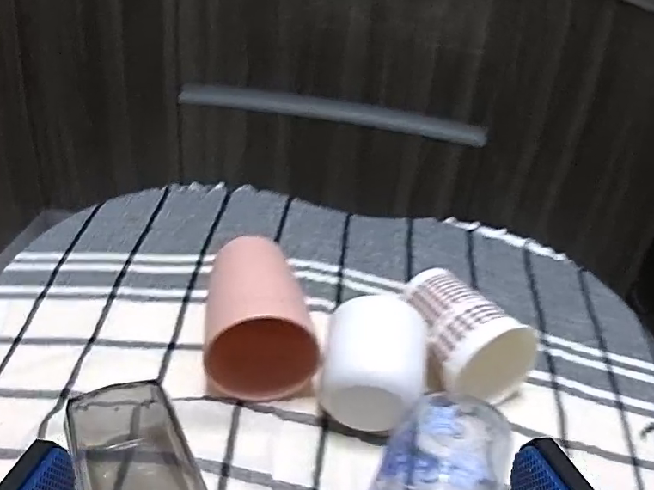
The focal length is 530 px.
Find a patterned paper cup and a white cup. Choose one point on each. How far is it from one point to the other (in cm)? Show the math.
Patterned paper cup: at (482, 347), depth ≈ 31.5 cm
White cup: at (377, 336), depth ≈ 31.9 cm
Difference in the image plane ≈ 6.7 cm
Depth difference = 31.9 − 31.5 = 0.4 cm
Total distance = √(difference in the image plane² + depth difference²) = √(6.7² + 0.4²) = 6.7 cm
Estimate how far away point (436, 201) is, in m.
1.022
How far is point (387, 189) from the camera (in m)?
1.030
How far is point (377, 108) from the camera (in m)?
0.933
